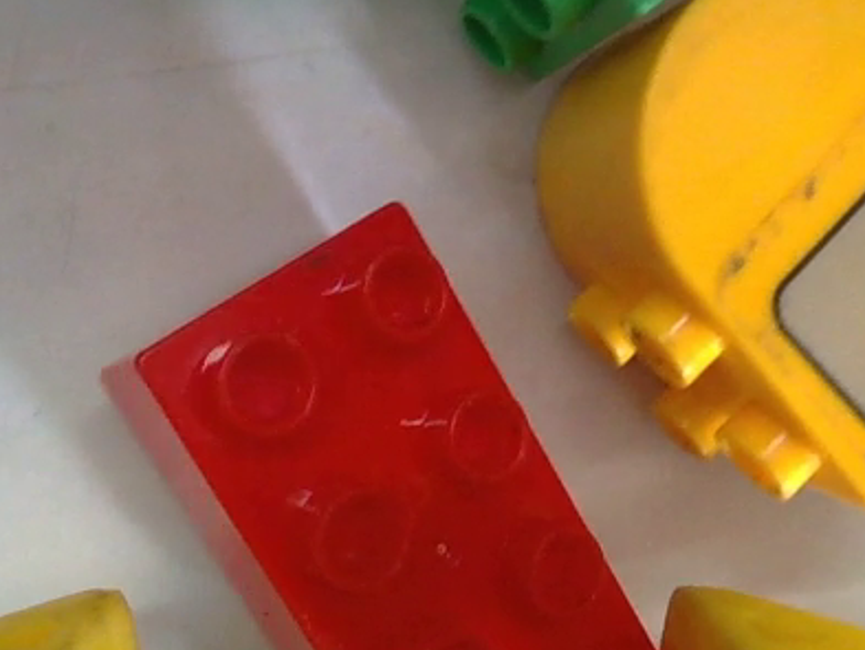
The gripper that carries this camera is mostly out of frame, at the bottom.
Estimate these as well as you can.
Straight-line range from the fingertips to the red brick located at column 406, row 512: 1.8 centimetres.
